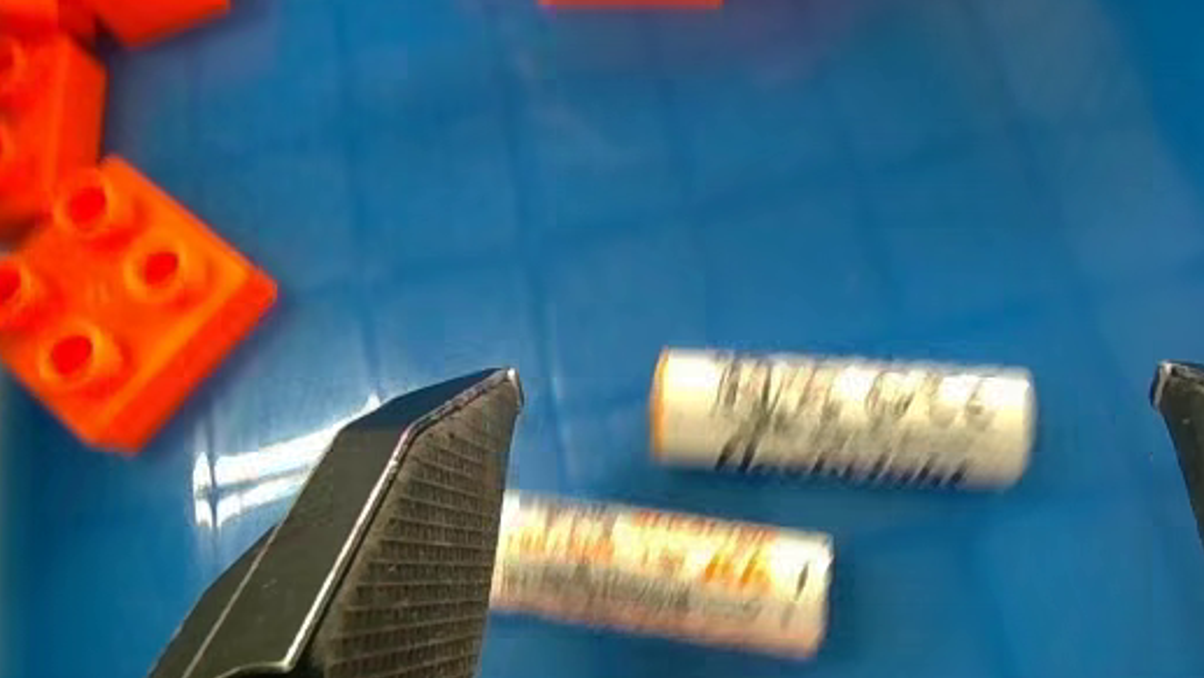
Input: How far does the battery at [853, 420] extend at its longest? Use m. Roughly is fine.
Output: 0.05
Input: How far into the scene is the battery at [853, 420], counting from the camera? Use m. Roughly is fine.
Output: 0.12
